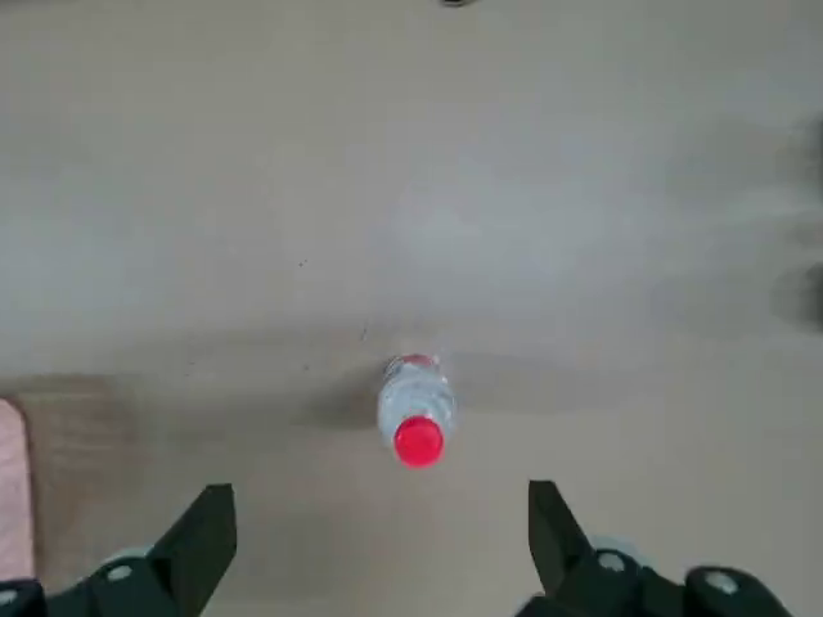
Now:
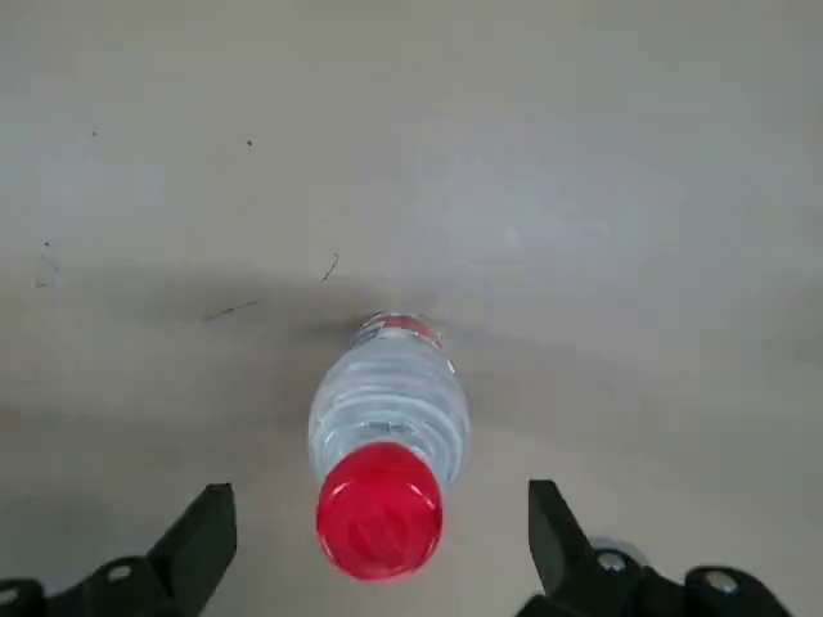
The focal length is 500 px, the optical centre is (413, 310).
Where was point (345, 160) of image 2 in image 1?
[360, 266]
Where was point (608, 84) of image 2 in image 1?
[513, 192]
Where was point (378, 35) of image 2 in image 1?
[368, 188]
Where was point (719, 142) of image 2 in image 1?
[587, 214]
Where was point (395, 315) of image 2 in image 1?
[409, 355]
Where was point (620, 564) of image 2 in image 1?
on the gripper
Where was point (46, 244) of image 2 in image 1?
[185, 349]
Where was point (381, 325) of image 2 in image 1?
[401, 363]
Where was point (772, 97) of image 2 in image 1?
[613, 182]
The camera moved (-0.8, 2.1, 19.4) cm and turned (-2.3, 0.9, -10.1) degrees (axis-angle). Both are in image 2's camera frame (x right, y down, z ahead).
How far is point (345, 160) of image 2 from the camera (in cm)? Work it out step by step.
In image 1: (360, 266)
Lens distortion: small
Corrected for the turn = (360, 266) rotated by (2.3, -0.9, 10.1) degrees = (362, 236)
Disparity in y = 236 − 160 = 76 px
Pixels from centre = 236 − 310 = -74 px
Depth = (focal length × move down − pixels from centre × move ahead) / disparity = (500 × 2.1 − (-74) × 19.4) / 76 = (1050 − (-1435.6)) / 76 = 2485.6 / 76 = 32.7 cm
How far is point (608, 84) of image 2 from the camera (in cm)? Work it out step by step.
In image 1: (513, 192)
Lens distortion: small
Corrected for the turn = (513, 192) rotated by (2.3, -0.9, 10.1) degrees = (527, 190)
Disparity in y = 190 − 84 = 106 px
Pixels from centre = 190 − 310 = -120 px
Depth = (focal length × move down − pixels from centre × move ahead) / disparity = (500 × 2.1 − (-120) × 19.4) / 106 = (1050 − (-2328)) / 106 = 3378 / 106 = 31.9 cm
